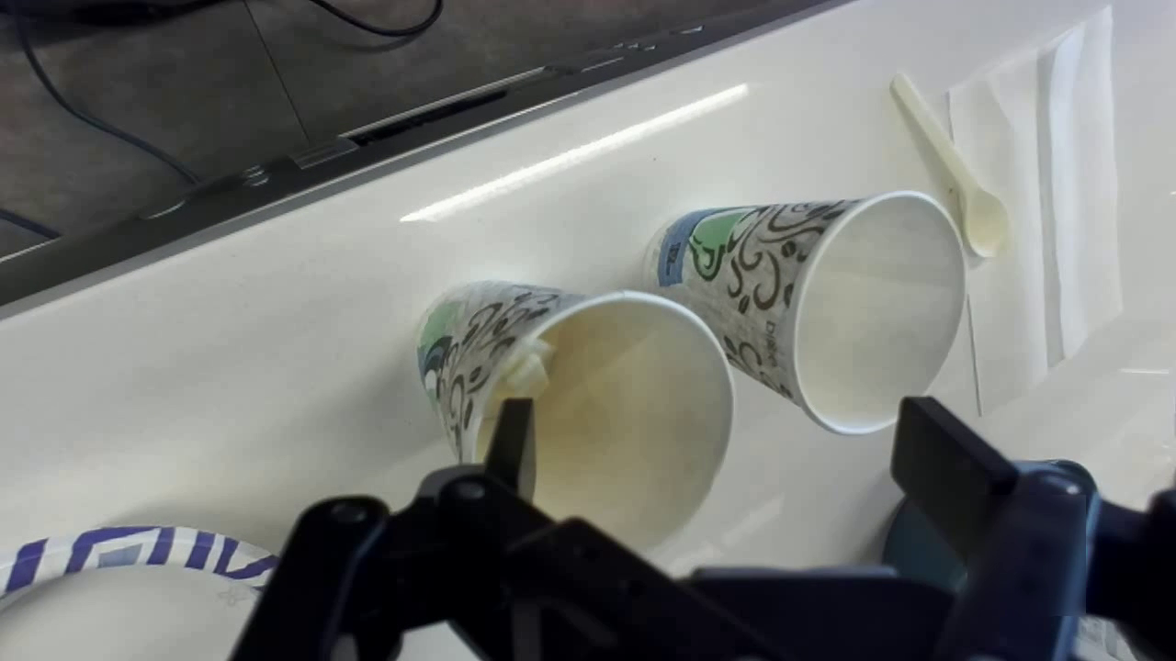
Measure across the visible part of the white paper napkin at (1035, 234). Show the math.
Physical size ≈ 23.6 cm
Edges: (1029, 51), (1041, 379)
Size in pixels = sqrt((1041 - 1029)^2 + (379 - 51)^2) = 328 px
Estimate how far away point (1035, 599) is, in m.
0.081
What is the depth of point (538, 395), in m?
0.285
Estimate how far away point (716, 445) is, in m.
0.214
